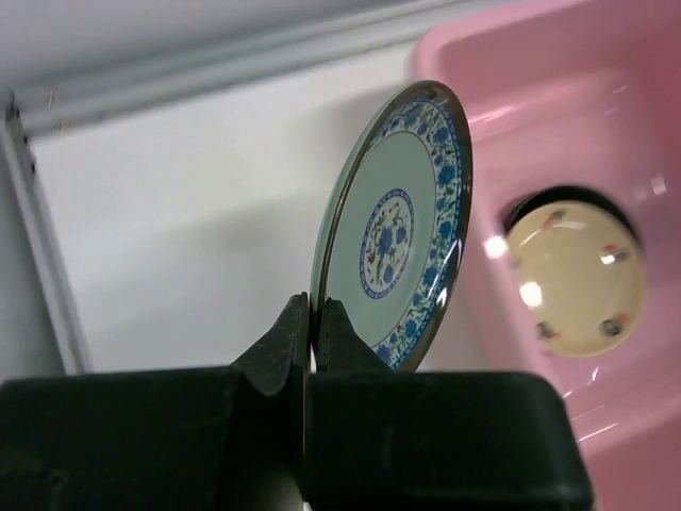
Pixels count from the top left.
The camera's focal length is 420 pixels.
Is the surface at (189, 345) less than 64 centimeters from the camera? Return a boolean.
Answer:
true
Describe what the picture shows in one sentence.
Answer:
A black gripper holds a plate with a blue floral border above a white surface, next to a pink bin with a cream-coloured dish inside.
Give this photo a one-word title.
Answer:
Tableware
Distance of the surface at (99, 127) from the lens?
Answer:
about 40.9 centimeters
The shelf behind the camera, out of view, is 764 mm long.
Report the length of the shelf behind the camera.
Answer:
764 mm
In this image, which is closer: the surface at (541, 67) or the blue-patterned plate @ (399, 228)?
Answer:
the blue-patterned plate @ (399, 228)
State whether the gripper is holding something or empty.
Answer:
holding something
